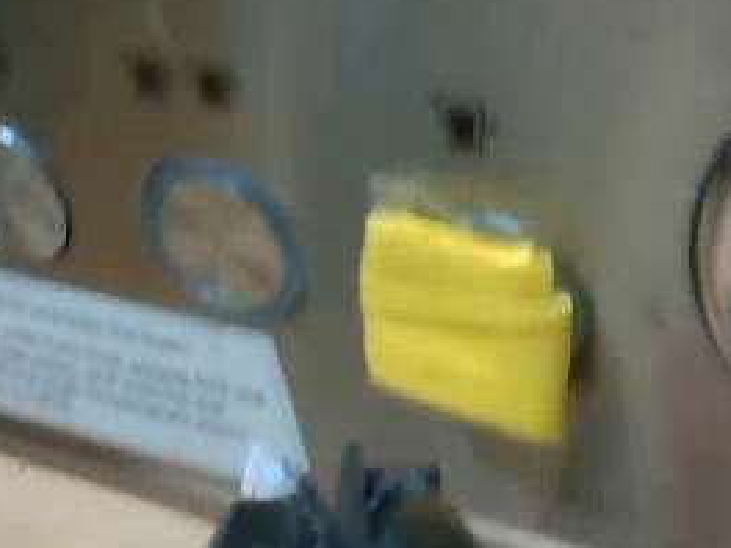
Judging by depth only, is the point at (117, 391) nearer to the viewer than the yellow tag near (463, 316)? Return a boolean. False
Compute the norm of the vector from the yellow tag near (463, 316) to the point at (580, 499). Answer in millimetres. ~26 millimetres
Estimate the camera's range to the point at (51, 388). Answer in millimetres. 206 millimetres, roughly.
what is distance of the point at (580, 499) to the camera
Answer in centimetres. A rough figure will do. The depth is 17 centimetres.
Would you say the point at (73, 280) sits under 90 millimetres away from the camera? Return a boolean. False
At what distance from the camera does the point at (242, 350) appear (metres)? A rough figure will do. Maybe 0.18 metres.
